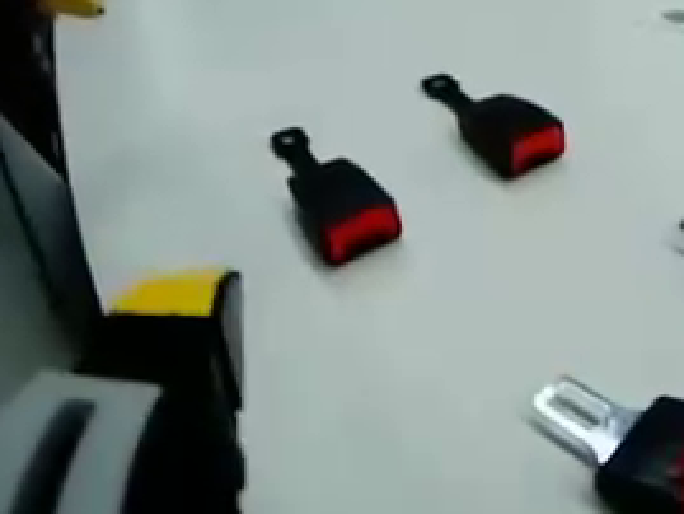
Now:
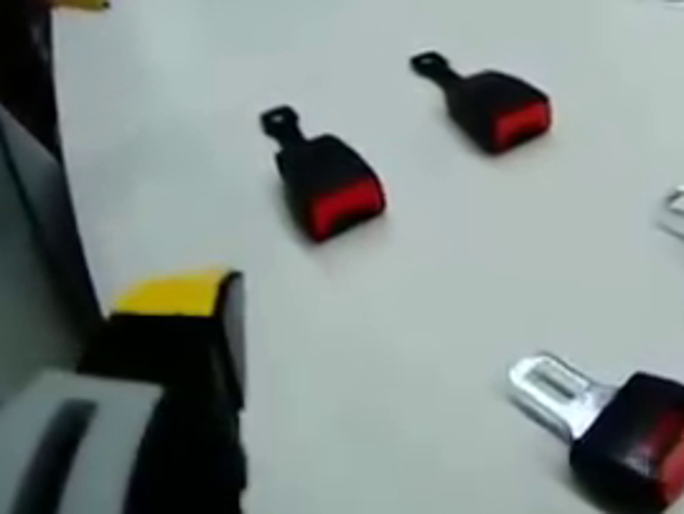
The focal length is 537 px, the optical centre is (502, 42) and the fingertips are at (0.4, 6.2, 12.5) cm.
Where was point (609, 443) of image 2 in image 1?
[635, 467]
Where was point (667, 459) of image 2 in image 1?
out of view
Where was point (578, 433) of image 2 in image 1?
[603, 457]
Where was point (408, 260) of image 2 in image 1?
[424, 286]
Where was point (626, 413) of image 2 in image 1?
[652, 436]
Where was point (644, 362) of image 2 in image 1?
[667, 386]
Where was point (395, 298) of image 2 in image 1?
[413, 324]
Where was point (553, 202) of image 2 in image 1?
[568, 228]
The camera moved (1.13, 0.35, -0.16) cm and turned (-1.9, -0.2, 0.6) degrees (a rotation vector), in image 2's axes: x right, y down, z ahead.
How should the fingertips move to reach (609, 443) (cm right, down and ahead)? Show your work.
Same point in image 1: (635, 467)
Lens distortion: too large to triangulate
Depth ≈ 14.7 cm
Right of the camera ≈ 3.7 cm
Down from the camera ≈ 14.1 cm
From the fingertips = (right, down, depth) − fingertips = (3.7, 14.1, 14.7) − (0.4, 6.2, 12.5) = (3.3, 7.9, 2.2) cm
Between the fingers? no
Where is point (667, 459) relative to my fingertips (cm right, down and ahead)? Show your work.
Same point in image 1: out of view, so can't triangulate
Depth ≈ 13.7 cm
Right of the camera ≈ 5.7 cm
Down from the camera ≈ 14.3 cm
From the fingertips = (right, down, depth) − fingertips = (5.7, 14.3, 13.7) − (0.4, 6.2, 12.5) = (5.3, 8.1, 1.2) cm
Between the fingers? no
